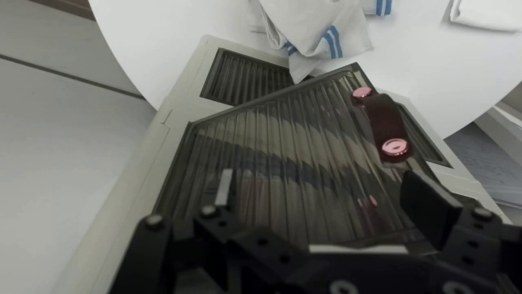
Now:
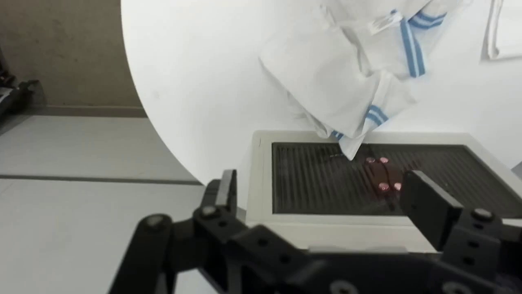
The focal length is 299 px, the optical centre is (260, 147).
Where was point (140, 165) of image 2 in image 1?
[65, 61]
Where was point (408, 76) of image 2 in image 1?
[373, 13]
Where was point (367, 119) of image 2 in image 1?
[323, 39]
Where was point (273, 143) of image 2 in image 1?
[220, 48]
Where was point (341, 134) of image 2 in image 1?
[293, 49]
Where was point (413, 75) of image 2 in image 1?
[379, 12]
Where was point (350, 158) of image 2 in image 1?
[296, 82]
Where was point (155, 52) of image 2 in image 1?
out of view
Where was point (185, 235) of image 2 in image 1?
on the gripper
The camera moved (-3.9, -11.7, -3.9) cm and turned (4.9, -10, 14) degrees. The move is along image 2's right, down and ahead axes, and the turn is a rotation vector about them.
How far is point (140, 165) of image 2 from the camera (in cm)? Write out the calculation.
Same point in image 1: (65, 61)
Lens distortion: small
With the camera's turn undone = (65, 61) rotated by (-4.9, 10, -14) degrees = (124, 133)
Shift in y = 133 - 165 = -32 px
Pixels from centre = 133 - 147 = -14 px
Depth = (focal length * move down - pixels from centre * move ahead) / shift = (299 * (-11.7) - (-14) * (-3.9)) / (-32) = (-3498.3 - 54.6) / (-32) = -3552.9 / (-32) = 111.0 cm
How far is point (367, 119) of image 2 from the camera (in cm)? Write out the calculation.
Same point in image 1: (323, 39)
Lens distortion: small
With the camera's turn undone = (323, 39) rotated by (-4.9, 10, -14) degrees = (351, 44)
Shift in y = 44 - 119 = -75 px
Pixels from centre = 44 - 147 = -103 px
Depth = (focal length * move down - pixels from centre * move ahead) / shift = (299 * (-11.7) - (-103) * (-3.9)) / (-75) = (-3498.3 - 401.7) / (-75) = -3900 / (-75) = 52.0 cm
